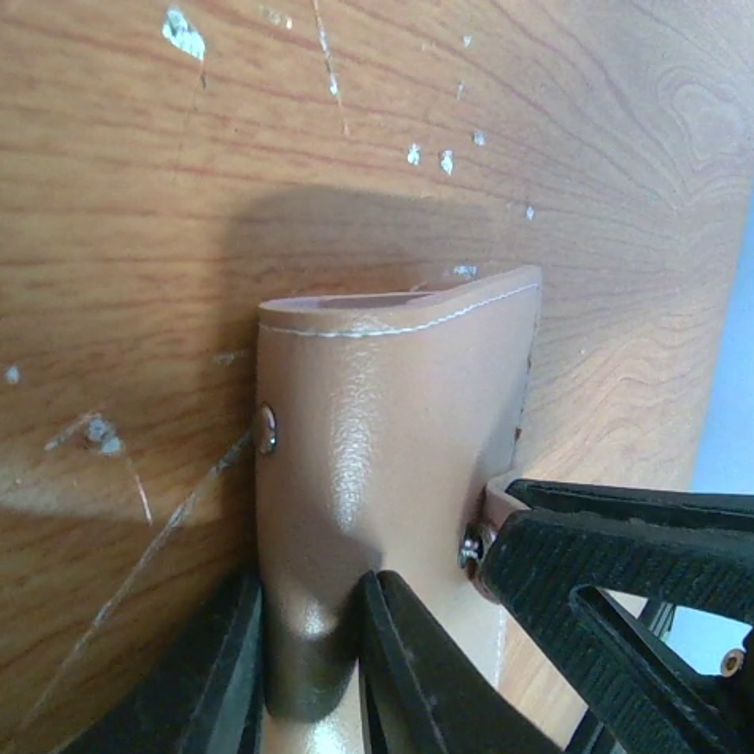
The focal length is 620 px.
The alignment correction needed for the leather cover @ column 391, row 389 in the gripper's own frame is 0.01 metres right and 0.04 metres up.
